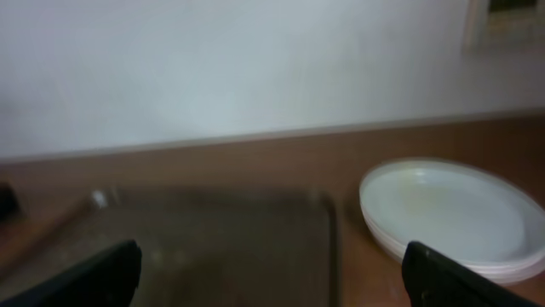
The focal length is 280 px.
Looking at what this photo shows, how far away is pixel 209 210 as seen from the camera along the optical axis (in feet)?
1.369

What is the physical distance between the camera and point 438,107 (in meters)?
0.586

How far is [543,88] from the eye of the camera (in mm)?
554

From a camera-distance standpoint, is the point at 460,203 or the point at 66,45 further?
the point at 66,45

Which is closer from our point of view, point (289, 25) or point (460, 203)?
point (460, 203)

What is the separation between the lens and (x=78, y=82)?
23.82 inches

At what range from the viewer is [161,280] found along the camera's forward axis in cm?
31.2

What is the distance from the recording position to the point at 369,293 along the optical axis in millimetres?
267

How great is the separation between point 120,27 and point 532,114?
0.857 metres

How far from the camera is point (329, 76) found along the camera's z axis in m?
0.570

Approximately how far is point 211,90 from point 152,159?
0.201 metres

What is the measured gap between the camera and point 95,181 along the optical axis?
21.63 inches

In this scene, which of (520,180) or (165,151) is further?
(165,151)

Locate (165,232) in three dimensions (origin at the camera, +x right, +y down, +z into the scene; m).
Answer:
(-0.145, 0.111, 0.383)

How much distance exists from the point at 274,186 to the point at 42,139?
0.624 m

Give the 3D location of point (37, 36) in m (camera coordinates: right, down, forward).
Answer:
(-0.477, -0.239, 0.563)

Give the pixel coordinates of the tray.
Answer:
[220, 247]

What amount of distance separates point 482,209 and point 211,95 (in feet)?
1.677
